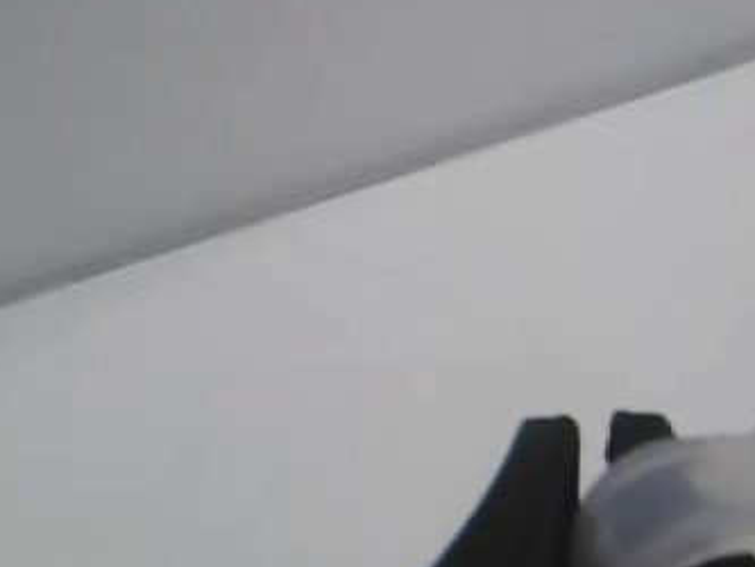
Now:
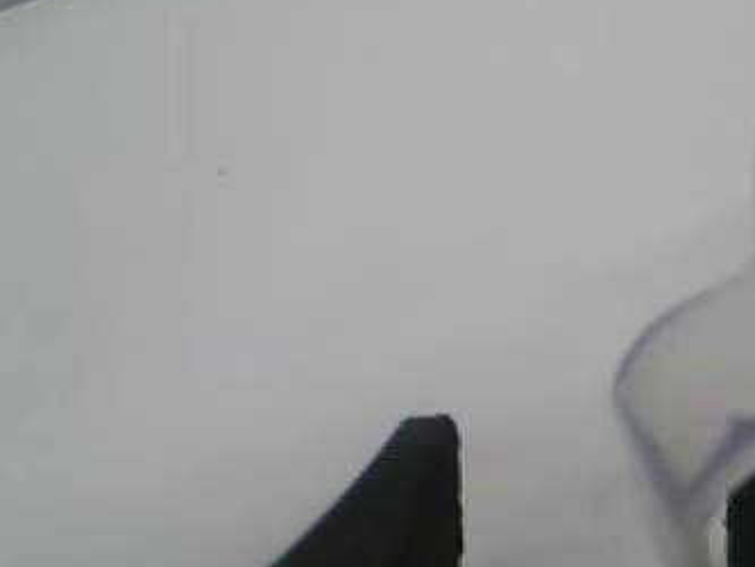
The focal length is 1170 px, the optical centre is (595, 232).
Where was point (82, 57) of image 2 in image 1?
[147, 320]
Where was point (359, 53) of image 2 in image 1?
[417, 332]
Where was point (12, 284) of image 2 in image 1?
out of view
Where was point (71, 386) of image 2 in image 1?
out of view
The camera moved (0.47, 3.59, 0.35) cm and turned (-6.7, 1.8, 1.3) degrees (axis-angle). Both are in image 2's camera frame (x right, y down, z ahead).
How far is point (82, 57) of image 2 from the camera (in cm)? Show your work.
In image 1: (147, 320)
Lens distortion: small
Corrected for the turn = (147, 320) rotated by (6.7, -1.8, -1.3) degrees = (106, 194)
Shift in y = 194 - 57 = 137 px
Pixels from centre = 194 - 232 = -38 px
Depth = (focal length × move down - pixels from centre × move ahead) / shift = (1170 × 3.59 - (-38) × 0.35) / 137 = (4200.3 - (-13.3)) / 137 = 4213.6 / 137 = 30.8 cm
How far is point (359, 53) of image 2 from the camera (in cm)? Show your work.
In image 1: (417, 332)
Lens distortion: small
Corrected for the turn = (417, 332) rotated by (6.7, -1.8, -1.3) degrees = (381, 200)
Shift in y = 200 - 53 = 147 px
Pixels from centre = 200 - 232 = -32 px
Depth = (focal length × move down - pixels from centre × move ahead) / shift = (1170 × 3.59 - (-32) × 0.35) / 147 = (4200.3 - (-11.2)) / 147 = 4211.5 / 147 = 28.6 cm
